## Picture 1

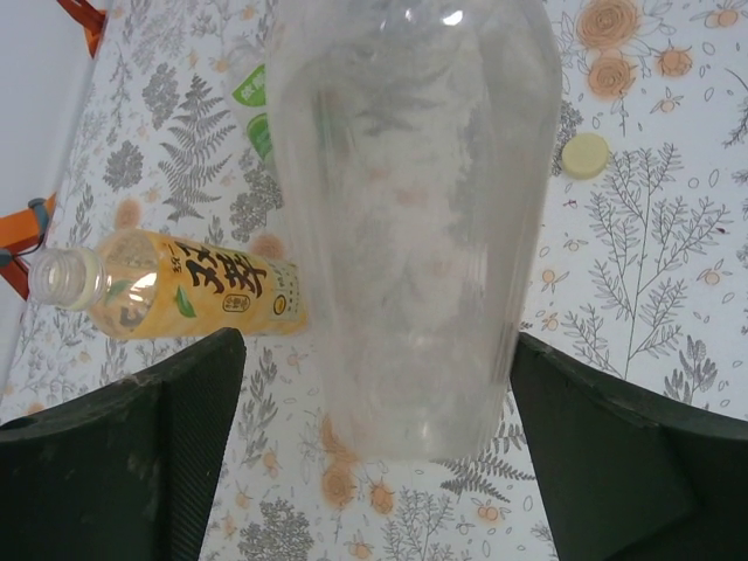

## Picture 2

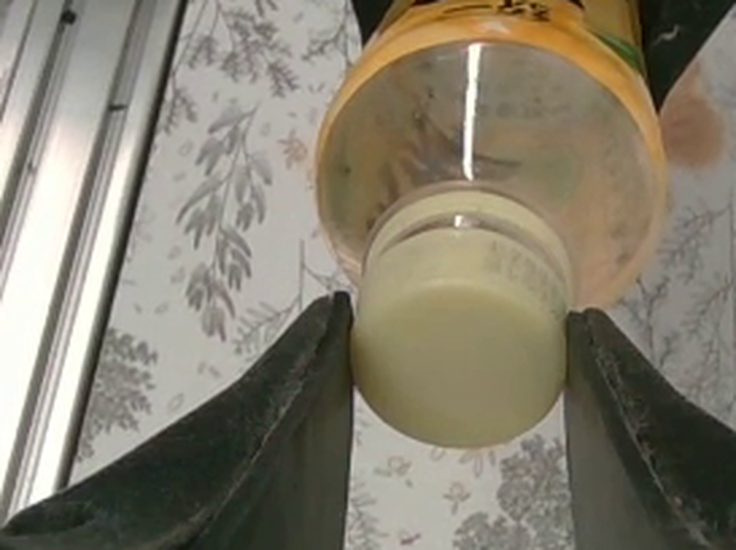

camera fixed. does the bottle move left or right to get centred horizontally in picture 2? left
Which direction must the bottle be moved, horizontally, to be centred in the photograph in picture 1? right
